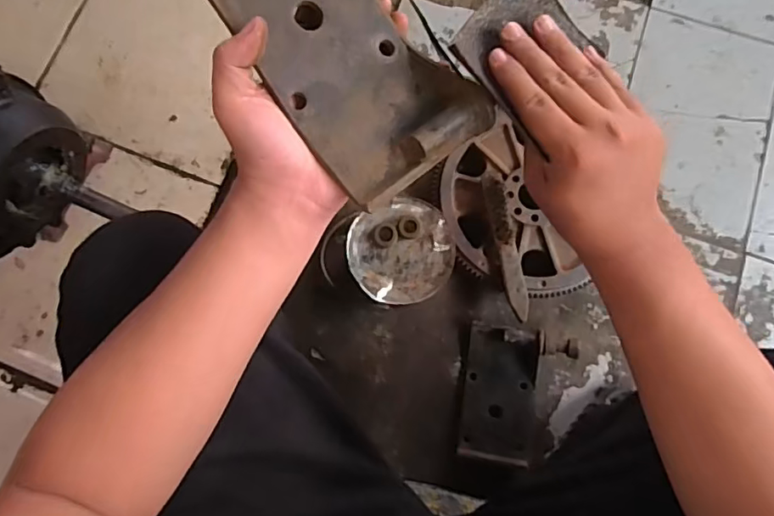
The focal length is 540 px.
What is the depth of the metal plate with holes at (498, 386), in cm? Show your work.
Edges: (504, 325), (494, 464)
Real size ≈ 21.8 cm
Apparent size = √((504 - 494)² + (464 - 325)²) = 139 px
Distance from the camera = focal length · real size / apparent size = 540 · 21.8 / 139 = 84.7 cm
